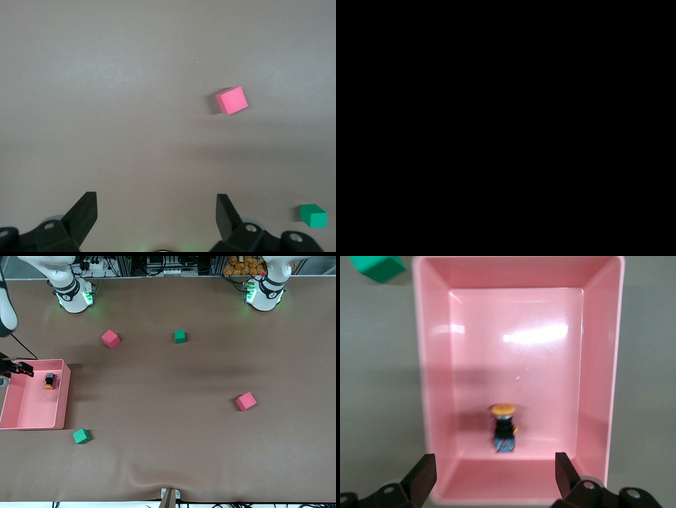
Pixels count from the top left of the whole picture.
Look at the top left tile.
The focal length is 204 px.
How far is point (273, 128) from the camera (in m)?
0.624
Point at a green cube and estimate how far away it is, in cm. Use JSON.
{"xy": [312, 215], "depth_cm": 61.9}
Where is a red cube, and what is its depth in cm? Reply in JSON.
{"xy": [232, 100], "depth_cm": 55.5}
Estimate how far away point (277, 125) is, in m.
0.622
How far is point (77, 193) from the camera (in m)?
0.664
